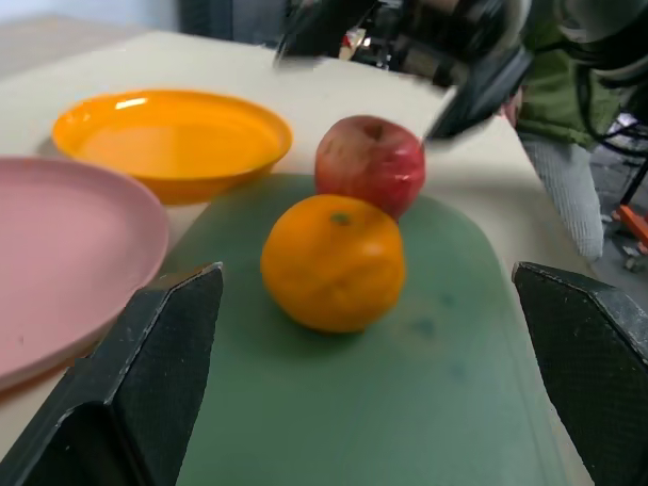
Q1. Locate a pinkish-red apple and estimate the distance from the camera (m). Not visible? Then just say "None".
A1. (370, 164), 0.262 m

